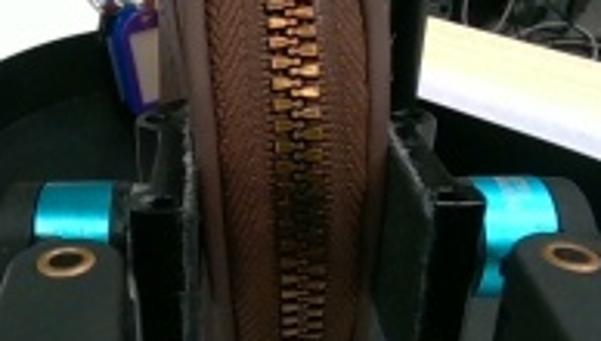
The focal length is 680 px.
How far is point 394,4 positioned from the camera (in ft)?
0.660

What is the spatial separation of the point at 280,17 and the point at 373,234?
1.33 inches

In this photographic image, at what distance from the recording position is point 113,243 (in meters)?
0.085

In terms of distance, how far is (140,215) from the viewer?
3.17 inches

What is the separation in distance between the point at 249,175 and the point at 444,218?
0.026 meters

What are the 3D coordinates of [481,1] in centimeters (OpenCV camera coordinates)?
(39.3, -37.1, 155.1)

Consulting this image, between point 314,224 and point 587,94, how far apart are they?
0.834 feet

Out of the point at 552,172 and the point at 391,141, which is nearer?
the point at 391,141

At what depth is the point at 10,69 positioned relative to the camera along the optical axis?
0.261 m

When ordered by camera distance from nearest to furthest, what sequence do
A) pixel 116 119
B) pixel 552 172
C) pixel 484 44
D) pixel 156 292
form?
pixel 156 292, pixel 552 172, pixel 116 119, pixel 484 44

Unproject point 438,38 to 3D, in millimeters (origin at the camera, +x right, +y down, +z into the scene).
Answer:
(69, -67, 354)

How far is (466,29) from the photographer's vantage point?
0.364 m

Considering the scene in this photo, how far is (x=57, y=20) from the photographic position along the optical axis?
34.9cm

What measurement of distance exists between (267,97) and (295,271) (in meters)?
0.026

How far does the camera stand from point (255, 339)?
0.100 metres

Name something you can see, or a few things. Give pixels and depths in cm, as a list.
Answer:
- rounded brown fabric pouch (274,134): 9.1 cm

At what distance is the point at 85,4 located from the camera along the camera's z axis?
1.193 ft
